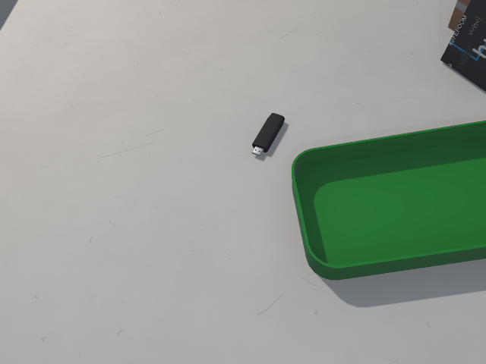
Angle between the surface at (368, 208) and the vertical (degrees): 90
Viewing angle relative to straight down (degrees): 32
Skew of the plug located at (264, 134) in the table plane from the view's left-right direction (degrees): 62
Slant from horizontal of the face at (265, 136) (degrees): 1
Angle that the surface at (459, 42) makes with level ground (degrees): 79
